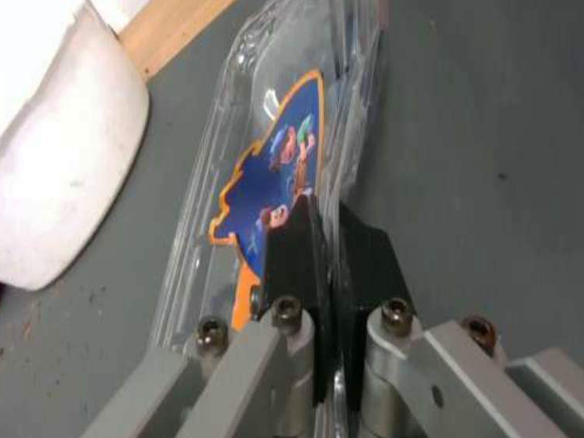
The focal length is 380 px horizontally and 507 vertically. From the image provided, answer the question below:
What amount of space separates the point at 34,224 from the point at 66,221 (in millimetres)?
21

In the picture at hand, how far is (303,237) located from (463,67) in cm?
9.7

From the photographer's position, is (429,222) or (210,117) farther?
(210,117)

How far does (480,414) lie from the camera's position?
6.5cm

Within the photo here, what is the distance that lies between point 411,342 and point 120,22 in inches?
25.16

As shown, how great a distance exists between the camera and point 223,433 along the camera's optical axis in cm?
6.1

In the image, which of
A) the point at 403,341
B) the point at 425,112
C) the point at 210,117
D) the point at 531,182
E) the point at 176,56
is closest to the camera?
the point at 403,341

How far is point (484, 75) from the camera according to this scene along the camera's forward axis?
0.150 meters

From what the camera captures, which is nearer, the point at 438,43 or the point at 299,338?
the point at 299,338

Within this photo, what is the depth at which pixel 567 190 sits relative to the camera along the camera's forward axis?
116 mm

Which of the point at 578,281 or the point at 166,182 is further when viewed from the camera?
the point at 166,182

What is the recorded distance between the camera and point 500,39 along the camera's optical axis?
153 mm

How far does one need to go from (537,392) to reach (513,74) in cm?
10.5

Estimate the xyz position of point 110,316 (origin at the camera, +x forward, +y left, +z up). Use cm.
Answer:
(24.0, 11.6, -4.7)

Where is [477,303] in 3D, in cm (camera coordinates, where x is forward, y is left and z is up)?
(11.8, -5.7, -2.0)

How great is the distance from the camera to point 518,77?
14.1cm

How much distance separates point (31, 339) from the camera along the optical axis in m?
0.298

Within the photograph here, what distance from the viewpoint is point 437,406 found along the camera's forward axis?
0.251 ft

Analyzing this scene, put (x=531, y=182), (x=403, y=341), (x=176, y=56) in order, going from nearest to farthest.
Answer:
(x=403, y=341) < (x=531, y=182) < (x=176, y=56)

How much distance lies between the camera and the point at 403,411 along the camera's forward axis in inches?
3.59

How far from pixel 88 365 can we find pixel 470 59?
0.245m

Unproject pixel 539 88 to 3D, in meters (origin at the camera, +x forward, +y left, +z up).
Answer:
(0.134, -0.088, 0.035)

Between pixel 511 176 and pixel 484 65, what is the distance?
0.144 ft
